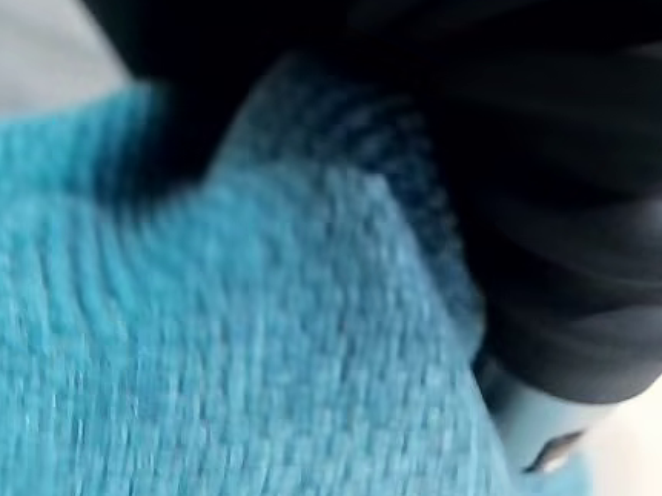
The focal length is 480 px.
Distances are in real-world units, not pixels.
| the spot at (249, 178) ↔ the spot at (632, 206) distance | 5.8 centimetres |
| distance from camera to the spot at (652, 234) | 6.7 centimetres |
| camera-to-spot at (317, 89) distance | 8.2 centimetres |
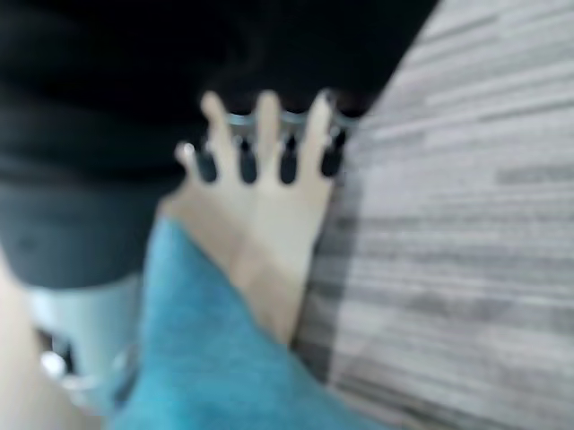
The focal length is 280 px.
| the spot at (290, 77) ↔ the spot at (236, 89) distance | 1.4 centimetres |
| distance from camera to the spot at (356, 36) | 6.4 centimetres |
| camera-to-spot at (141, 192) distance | 7.4 centimetres |
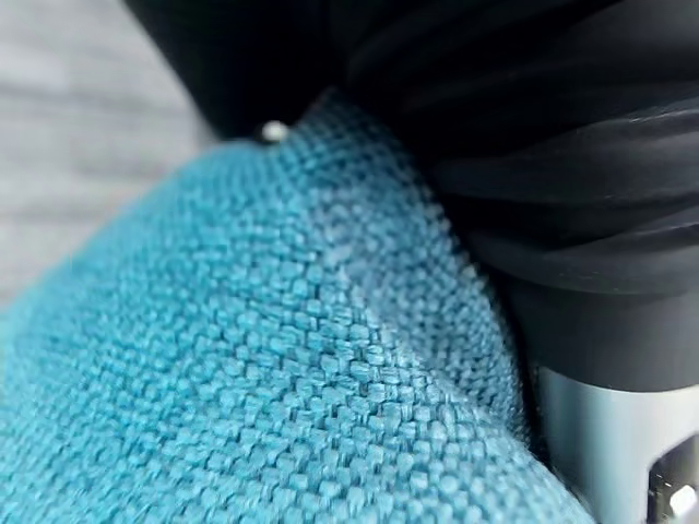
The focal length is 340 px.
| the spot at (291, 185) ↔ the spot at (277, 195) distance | 0.3 centimetres |
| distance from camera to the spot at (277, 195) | 6.7 centimetres |
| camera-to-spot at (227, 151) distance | 7.8 centimetres |
